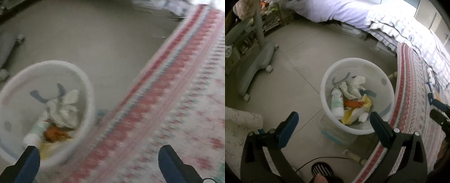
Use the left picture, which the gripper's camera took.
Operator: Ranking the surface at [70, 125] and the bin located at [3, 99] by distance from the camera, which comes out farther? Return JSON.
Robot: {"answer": "surface at [70, 125]"}
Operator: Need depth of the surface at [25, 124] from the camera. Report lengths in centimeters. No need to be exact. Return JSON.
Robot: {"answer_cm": 33}
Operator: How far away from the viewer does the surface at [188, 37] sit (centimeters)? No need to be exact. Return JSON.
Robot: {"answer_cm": 26}
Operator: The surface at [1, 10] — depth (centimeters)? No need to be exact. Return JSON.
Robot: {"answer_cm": 116}
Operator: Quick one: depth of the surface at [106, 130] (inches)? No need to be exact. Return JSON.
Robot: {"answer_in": 8}
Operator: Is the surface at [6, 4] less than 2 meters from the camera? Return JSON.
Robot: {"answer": true}
